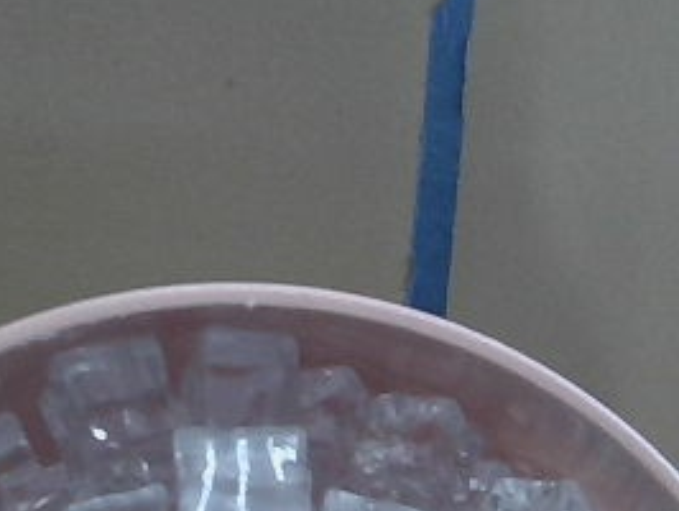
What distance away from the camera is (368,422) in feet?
0.794

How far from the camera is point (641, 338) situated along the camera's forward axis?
0.305 m

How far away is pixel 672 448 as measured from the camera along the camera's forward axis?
30.8 centimetres

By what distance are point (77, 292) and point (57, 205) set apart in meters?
0.021

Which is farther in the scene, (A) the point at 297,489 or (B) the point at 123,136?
(B) the point at 123,136

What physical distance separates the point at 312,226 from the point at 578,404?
0.107 m

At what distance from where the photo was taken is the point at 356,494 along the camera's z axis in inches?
9.49

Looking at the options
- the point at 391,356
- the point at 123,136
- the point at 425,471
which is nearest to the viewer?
the point at 391,356

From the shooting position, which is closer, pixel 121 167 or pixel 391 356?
pixel 391 356

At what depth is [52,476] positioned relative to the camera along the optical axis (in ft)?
0.767

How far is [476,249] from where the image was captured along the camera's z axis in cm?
29.6

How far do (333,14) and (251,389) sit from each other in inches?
4.07

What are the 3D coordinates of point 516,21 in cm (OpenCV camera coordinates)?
(4.3, -5.7, 29.5)

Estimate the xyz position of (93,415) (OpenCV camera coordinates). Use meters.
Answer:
(-0.047, 0.031, 0.224)

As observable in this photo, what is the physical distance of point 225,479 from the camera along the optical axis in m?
0.217

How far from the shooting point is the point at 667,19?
0.302 meters

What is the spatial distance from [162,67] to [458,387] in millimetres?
110

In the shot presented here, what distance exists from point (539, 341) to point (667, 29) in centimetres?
8.3

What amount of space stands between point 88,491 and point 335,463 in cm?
5.0

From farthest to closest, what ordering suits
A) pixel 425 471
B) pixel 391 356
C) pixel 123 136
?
pixel 123 136
pixel 425 471
pixel 391 356

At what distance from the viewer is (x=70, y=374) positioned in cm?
22.1

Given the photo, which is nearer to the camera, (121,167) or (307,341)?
(307,341)

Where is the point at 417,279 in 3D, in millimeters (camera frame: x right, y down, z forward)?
(19, 6, 294)
